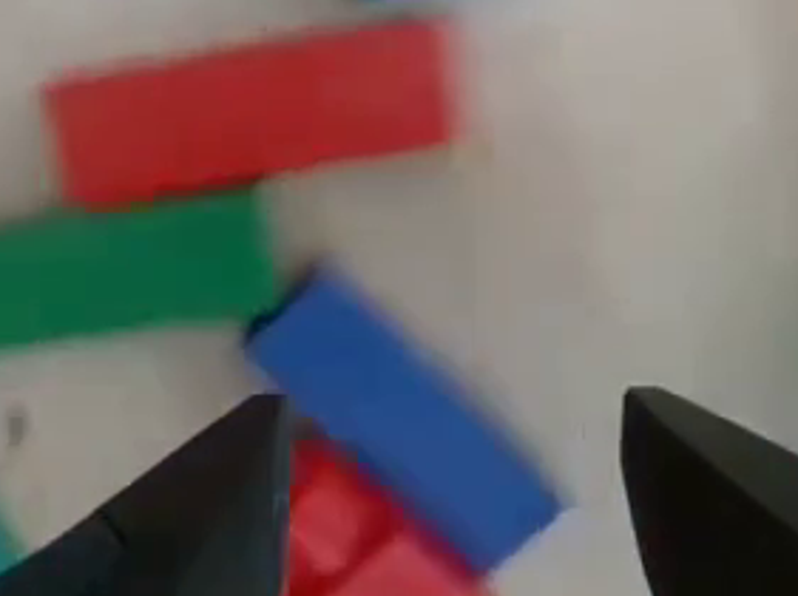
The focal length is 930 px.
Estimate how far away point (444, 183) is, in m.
0.191
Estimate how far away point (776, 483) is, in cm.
8.1
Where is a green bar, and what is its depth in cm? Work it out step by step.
Position in the image: (63, 273)
Opposite edges: (65, 215), (80, 333)
Apparent size = sqrt((80 - 65)^2 + (333 - 215)^2) = 119 px
Real size: about 2.3 cm
Depth = focal length * real size / apparent size = 930 * 2.3 / 119 = 18.0 cm
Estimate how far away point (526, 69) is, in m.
0.187
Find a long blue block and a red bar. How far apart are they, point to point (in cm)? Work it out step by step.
Long blue block: at (393, 410), depth: about 18.9 cm
Red bar: at (222, 117), depth: about 17.0 cm
Gap across the image: about 6.5 cm
Depth gap = 18.9 - 17.0 = 1.9 cm
Total distance = sqrt(gap across the image^2 + depth gap^2) = sqrt(6.5^2 + 1.9^2) = 6.8 cm
